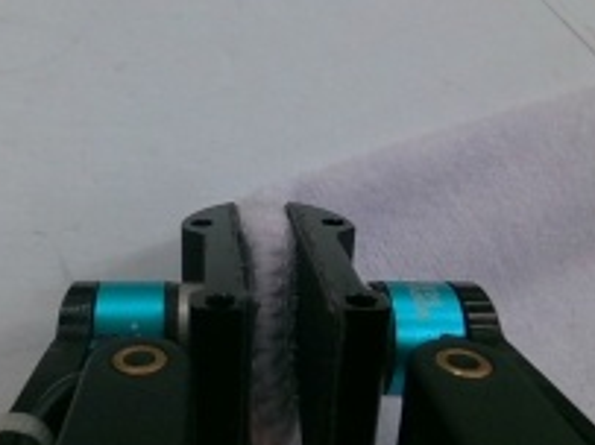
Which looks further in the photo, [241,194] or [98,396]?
[241,194]

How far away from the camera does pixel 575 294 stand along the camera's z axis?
0.121 metres

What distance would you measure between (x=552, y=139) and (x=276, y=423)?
0.095 metres

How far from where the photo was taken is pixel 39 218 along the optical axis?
112 mm

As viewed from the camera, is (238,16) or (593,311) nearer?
(593,311)

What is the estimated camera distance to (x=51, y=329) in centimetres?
10.2

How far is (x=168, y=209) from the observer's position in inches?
4.74

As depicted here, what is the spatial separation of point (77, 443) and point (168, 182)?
7.5 cm

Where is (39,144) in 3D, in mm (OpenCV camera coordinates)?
(-51, -16, 121)

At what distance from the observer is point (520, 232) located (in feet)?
0.413

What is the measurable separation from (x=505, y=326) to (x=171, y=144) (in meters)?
0.072

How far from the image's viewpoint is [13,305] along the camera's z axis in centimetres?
10.2

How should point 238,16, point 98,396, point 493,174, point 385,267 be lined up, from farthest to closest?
1. point 238,16
2. point 493,174
3. point 385,267
4. point 98,396

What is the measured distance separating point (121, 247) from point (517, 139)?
0.286 feet

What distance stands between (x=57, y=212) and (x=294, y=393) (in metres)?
0.056

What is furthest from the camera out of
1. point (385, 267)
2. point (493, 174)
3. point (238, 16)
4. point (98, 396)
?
point (238, 16)

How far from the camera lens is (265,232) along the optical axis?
0.101 m

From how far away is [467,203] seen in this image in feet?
0.419

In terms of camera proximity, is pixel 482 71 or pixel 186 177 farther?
pixel 482 71

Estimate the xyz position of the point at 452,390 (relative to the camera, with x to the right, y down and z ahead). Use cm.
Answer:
(1.6, 1.7, 6.9)

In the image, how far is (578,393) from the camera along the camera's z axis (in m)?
0.122

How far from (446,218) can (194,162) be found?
0.163 ft

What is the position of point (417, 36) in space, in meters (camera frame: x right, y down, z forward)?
(0.029, -0.047, 0.166)
